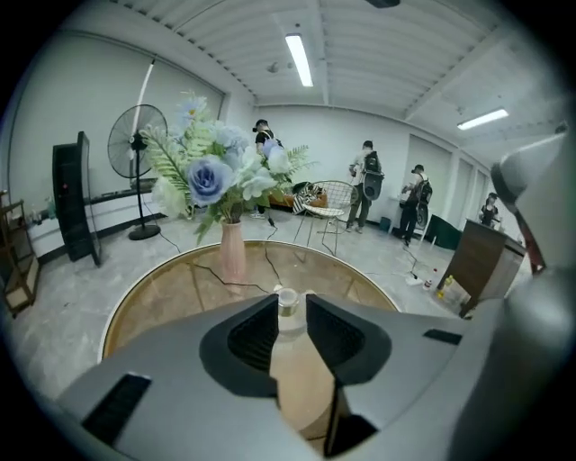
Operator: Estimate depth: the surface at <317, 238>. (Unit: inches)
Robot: Close to 71.6 in.
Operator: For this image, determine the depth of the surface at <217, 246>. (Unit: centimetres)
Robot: 39.1 cm from the camera.
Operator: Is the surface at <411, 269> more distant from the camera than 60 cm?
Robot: Yes
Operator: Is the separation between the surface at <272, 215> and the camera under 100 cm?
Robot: No
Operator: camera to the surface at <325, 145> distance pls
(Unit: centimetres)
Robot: Looks like 284.9 cm.
